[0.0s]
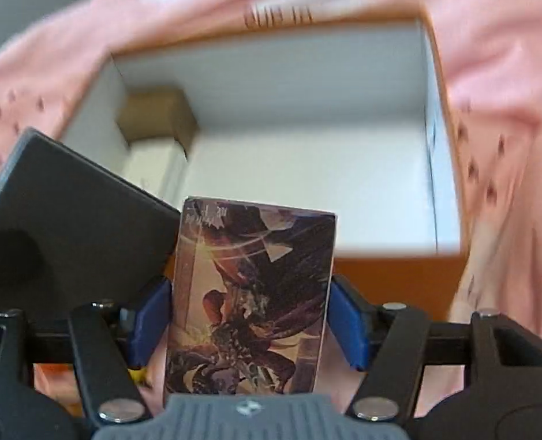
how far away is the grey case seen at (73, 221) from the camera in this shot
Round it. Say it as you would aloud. Seventeen centimetres
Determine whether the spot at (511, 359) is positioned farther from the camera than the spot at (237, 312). No
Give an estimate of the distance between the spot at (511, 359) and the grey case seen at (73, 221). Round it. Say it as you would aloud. Sixteen centimetres
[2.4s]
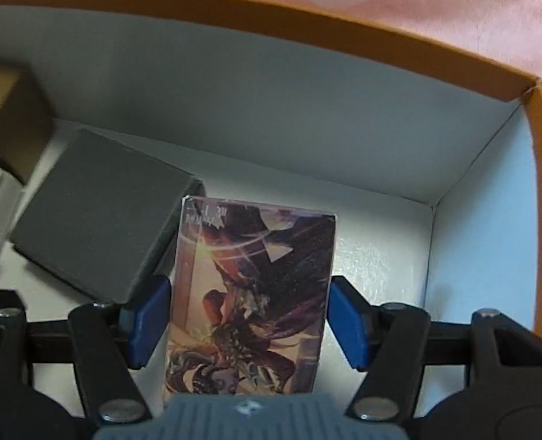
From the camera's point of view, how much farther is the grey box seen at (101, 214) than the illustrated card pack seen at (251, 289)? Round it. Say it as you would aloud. Five centimetres
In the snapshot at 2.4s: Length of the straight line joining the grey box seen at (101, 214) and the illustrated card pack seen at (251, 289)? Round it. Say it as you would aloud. Nine centimetres
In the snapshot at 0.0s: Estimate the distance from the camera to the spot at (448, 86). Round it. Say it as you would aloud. Thirty-nine centimetres
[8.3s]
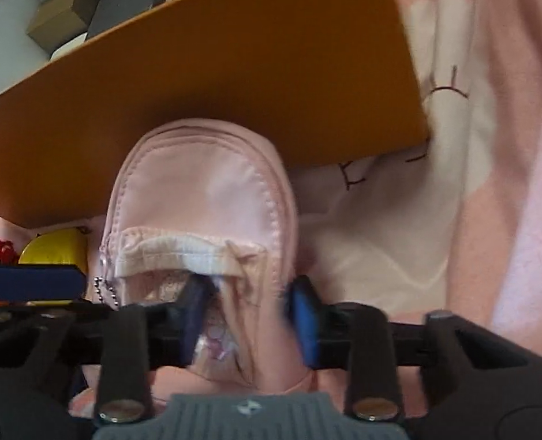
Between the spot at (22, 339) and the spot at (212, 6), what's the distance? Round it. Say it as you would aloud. Eleven centimetres
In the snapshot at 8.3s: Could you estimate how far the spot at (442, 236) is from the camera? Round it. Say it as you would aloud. Nineteen centimetres
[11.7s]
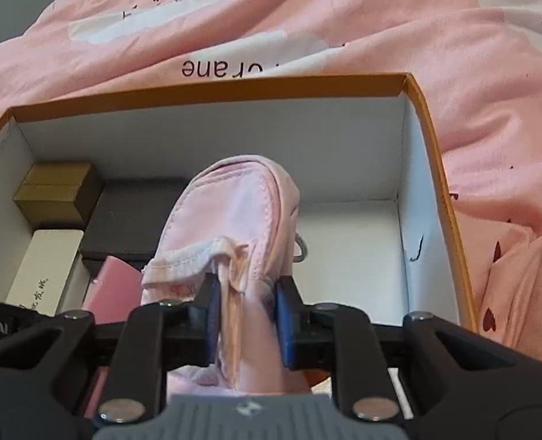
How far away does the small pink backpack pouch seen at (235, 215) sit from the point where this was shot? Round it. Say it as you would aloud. Fifteen centimetres
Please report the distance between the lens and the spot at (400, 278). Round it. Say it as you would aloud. Twenty-eight centimetres
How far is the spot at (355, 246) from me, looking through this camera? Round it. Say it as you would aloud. Thirty centimetres
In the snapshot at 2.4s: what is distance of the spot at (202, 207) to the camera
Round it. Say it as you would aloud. Fourteen centimetres
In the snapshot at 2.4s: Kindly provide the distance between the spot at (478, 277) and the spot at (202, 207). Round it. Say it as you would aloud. Eleven centimetres
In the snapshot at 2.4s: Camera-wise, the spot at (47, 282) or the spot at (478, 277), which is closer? The spot at (478, 277)
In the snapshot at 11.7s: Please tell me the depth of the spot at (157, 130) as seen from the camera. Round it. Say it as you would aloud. Twenty-nine centimetres
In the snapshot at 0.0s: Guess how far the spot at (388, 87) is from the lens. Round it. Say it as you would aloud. Thirty-seven centimetres
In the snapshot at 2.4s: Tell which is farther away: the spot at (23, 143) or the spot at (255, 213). The spot at (23, 143)
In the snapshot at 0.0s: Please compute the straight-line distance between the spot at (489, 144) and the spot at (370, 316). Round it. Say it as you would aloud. Twenty-nine centimetres
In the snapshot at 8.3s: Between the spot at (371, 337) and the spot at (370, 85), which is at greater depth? The spot at (370, 85)
